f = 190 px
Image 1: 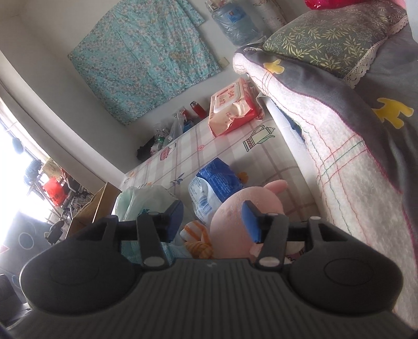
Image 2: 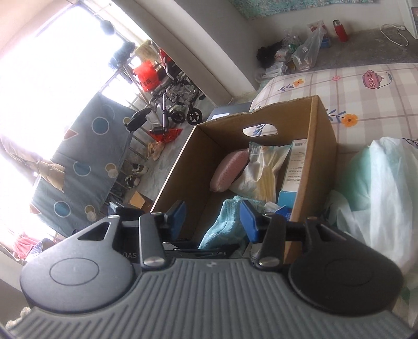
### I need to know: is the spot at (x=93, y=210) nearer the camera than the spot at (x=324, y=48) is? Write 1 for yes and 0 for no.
0

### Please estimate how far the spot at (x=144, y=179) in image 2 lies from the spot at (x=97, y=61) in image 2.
1.677 m

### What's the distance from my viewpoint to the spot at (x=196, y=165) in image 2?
0.448 m

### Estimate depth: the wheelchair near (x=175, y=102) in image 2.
1.814 m

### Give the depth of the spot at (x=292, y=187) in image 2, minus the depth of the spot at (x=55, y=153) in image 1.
-1.103 m

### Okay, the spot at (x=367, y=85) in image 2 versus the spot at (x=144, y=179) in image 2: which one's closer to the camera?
the spot at (x=367, y=85) in image 2

